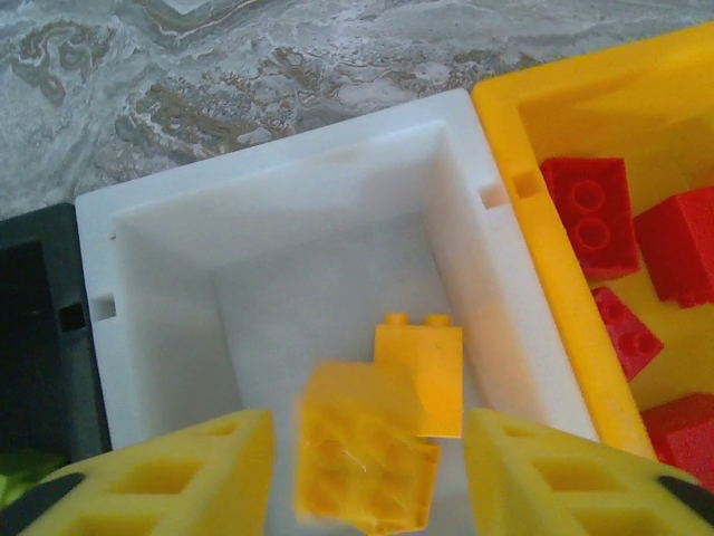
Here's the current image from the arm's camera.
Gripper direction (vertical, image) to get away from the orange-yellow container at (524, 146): down.
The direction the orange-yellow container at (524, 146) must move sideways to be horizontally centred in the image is left.
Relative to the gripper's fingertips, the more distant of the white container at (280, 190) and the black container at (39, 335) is the black container.
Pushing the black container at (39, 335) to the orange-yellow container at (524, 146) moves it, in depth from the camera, closer
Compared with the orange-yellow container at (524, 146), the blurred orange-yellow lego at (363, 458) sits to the left in the photo.
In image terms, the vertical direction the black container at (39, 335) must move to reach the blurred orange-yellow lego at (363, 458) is down.
